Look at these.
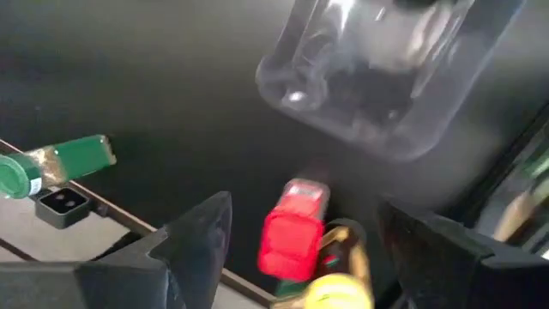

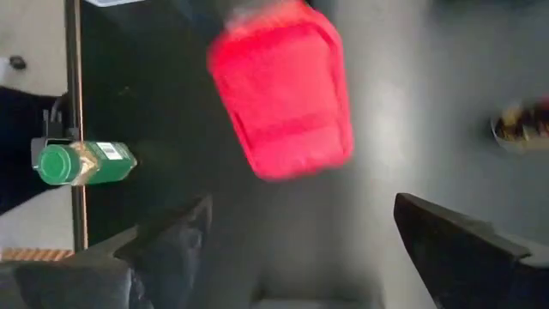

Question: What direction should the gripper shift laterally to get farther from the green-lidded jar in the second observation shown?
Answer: right

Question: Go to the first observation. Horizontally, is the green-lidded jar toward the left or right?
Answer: left

